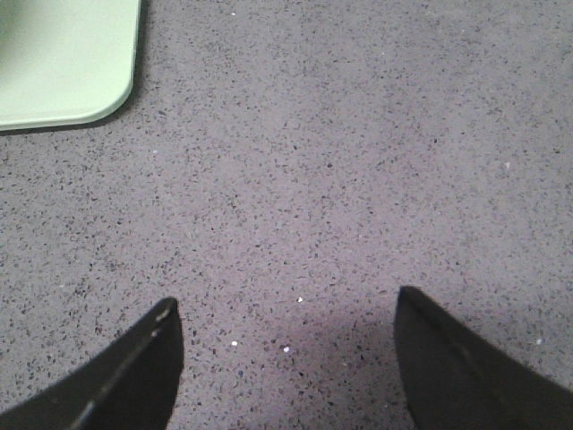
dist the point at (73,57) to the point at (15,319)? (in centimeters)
20.0
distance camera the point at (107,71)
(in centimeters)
33.2
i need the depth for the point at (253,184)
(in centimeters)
28.3
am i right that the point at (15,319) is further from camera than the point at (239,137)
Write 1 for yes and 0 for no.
0
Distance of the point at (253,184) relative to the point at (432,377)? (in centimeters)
20.4
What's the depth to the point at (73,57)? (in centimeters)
34.0
